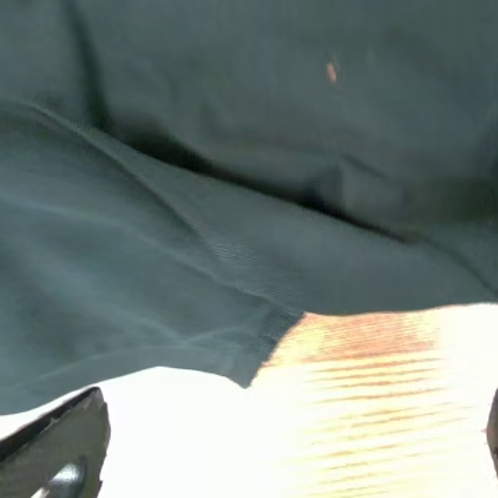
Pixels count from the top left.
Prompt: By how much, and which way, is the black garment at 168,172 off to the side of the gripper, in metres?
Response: Looks like 0.058 m to the left.

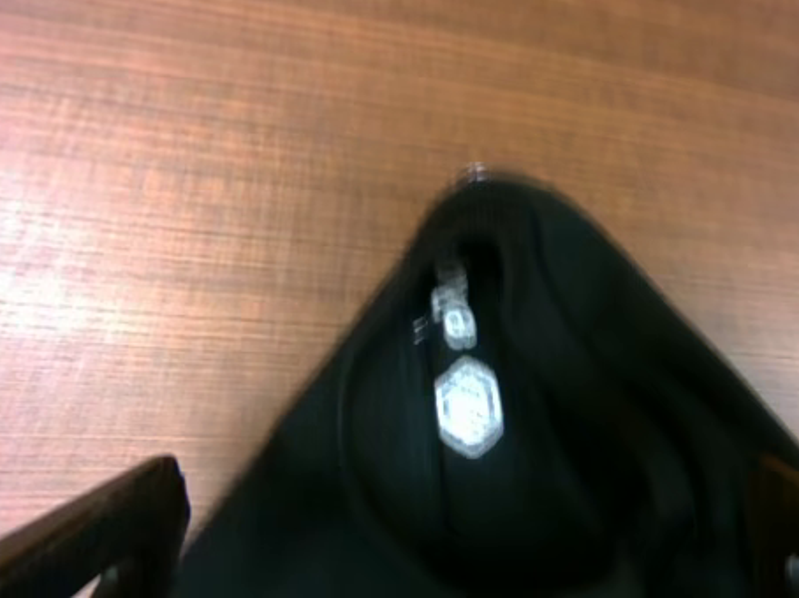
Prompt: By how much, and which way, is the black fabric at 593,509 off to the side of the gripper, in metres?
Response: Looks like 0.034 m to the right.

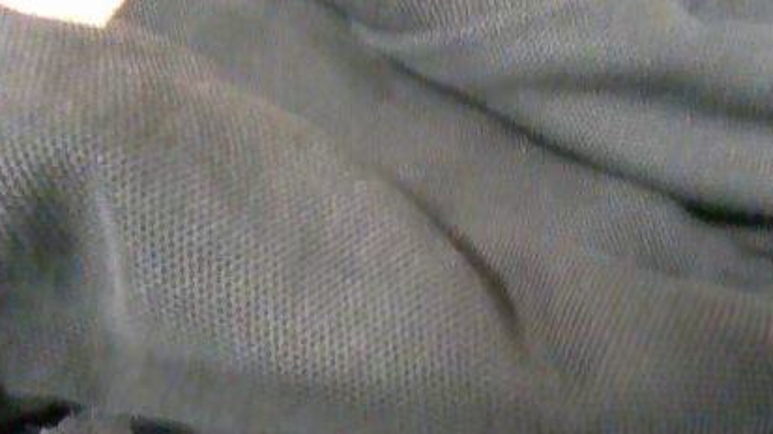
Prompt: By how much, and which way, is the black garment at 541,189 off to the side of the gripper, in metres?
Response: Looks like 0.022 m to the right.

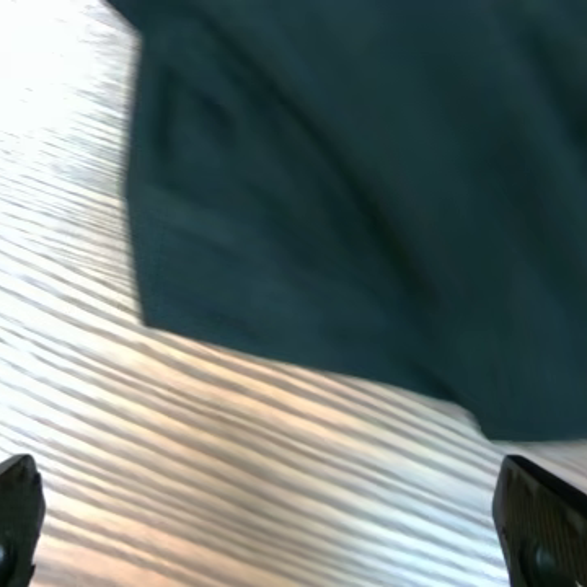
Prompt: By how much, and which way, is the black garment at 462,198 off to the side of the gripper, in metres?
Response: Looks like 0.068 m to the right.

